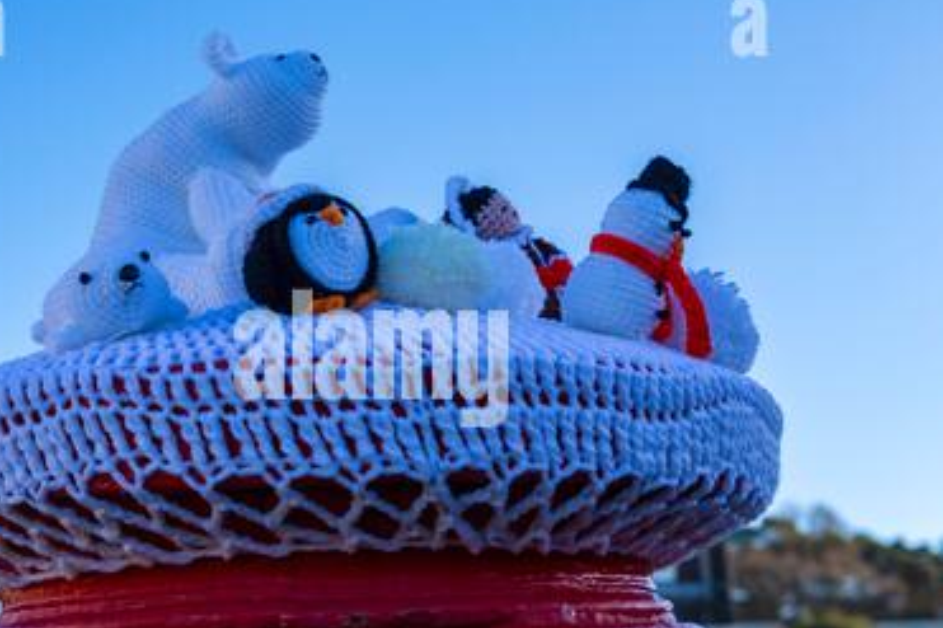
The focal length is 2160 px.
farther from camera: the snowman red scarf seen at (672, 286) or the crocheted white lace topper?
The snowman red scarf is farther.
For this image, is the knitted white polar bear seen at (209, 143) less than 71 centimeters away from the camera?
no
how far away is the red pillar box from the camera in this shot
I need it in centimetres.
The camera is 118.2 centimeters from the red pillar box.
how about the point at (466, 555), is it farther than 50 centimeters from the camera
yes
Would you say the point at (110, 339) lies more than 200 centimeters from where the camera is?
no
